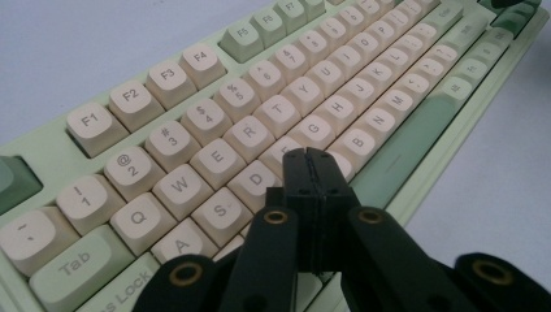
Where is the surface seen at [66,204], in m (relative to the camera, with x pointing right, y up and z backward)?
(-0.075, -0.017, -0.100)

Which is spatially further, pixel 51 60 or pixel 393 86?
pixel 51 60

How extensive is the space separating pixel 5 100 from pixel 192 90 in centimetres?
11.7

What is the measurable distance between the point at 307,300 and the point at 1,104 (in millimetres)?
195

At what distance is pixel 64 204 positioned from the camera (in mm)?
100

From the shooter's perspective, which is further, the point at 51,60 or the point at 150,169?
the point at 51,60

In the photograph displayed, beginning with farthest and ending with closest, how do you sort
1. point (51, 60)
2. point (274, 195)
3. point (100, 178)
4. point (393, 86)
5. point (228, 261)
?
point (51, 60), point (393, 86), point (100, 178), point (274, 195), point (228, 261)

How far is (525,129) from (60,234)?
260 mm

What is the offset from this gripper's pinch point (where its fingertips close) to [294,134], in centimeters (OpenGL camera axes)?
(-0.1, 1.8, -1.8)

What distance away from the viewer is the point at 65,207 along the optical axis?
0.100m

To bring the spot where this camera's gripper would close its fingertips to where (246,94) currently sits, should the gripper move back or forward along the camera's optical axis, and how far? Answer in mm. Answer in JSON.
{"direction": "forward", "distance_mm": 21}

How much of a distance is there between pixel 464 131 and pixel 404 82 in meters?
0.042

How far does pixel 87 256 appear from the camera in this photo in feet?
0.313

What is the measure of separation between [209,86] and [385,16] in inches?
4.96

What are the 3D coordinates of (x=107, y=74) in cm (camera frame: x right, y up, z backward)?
(-10.7, 5.2, -17.8)

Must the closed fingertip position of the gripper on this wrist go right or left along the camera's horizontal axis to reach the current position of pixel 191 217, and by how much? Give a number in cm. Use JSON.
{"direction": "left", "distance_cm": 4.2}

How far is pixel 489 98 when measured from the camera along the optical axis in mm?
168

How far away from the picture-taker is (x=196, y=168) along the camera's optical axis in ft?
0.388

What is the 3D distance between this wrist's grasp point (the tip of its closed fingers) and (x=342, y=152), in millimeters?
28

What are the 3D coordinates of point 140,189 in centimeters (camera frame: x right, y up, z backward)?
(-5.3, -1.3, -11.1)

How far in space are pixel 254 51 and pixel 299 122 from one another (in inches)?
1.96

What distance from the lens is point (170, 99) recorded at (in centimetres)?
13.1

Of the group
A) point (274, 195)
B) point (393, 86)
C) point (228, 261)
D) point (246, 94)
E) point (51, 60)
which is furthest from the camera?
point (51, 60)

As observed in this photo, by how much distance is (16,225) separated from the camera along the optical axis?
95 millimetres

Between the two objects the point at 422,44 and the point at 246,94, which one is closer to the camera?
the point at 246,94

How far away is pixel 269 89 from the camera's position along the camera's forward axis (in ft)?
0.460

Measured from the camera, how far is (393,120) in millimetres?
140
